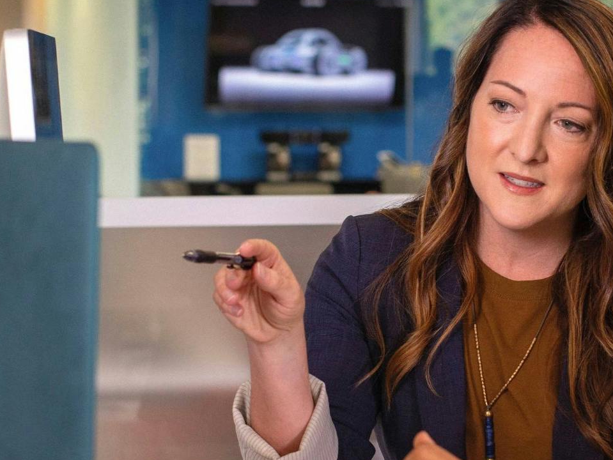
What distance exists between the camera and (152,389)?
115 inches

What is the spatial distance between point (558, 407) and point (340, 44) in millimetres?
6192

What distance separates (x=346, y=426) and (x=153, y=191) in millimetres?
6120

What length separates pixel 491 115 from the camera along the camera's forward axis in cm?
186

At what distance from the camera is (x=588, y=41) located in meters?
1.82

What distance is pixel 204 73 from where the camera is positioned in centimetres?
781

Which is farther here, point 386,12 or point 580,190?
point 386,12

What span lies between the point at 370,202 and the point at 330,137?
5260 millimetres

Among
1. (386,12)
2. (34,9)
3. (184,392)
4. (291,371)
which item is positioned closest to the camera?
(291,371)

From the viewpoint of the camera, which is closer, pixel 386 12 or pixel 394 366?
pixel 394 366

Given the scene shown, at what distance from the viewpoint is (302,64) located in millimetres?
8020

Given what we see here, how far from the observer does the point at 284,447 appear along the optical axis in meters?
1.73

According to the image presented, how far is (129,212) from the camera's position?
282cm

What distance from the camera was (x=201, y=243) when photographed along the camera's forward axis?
285 cm

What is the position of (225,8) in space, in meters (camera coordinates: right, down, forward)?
(-0.43, -1.17, 7.78)

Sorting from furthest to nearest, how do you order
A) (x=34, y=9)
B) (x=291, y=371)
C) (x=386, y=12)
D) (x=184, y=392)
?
(x=34, y=9), (x=386, y=12), (x=184, y=392), (x=291, y=371)

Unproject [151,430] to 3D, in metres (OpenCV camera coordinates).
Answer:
(-0.31, 0.41, 2.95)

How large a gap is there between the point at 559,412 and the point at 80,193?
101cm

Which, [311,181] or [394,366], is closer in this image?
[394,366]

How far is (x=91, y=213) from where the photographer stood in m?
0.95

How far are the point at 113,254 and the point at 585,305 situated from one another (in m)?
1.25

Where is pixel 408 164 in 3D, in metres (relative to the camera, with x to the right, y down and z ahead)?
(0.56, -0.36, 7.93)

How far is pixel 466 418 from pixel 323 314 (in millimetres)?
236
